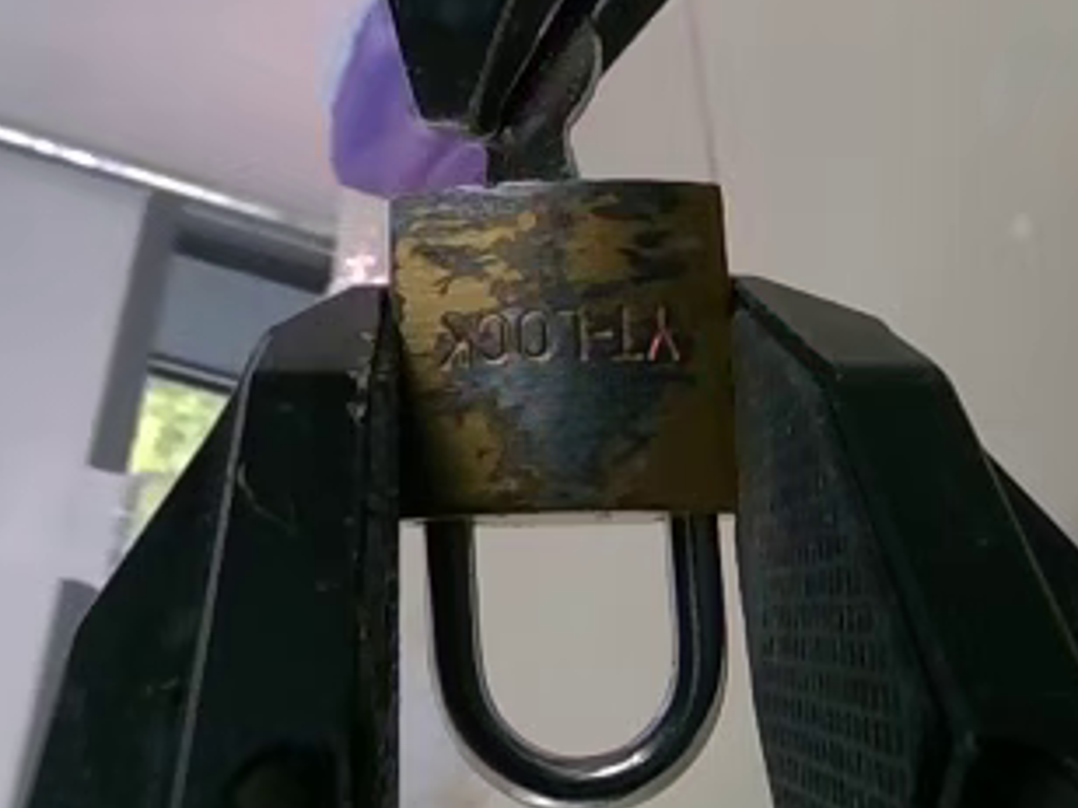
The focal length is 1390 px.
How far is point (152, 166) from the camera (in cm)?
111.8
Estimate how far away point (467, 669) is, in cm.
10.3
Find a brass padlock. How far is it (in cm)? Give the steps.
Pixel: (561, 309)
Edges: (565, 183), (565, 512)
Size in the image = 512 - 183 = 329 px
Actual size ≈ 2.3 cm
Distance from the camera = focal length · actual size / size in the image = 1390 · 2.3 / 329 = 9.7 cm
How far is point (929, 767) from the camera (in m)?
0.060
